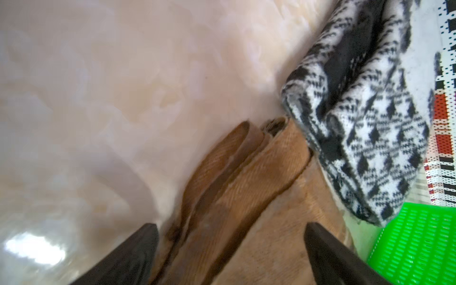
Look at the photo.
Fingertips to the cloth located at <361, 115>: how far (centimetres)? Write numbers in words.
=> Fifteen centimetres
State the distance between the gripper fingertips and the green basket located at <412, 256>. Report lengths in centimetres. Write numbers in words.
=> Thirty-one centimetres
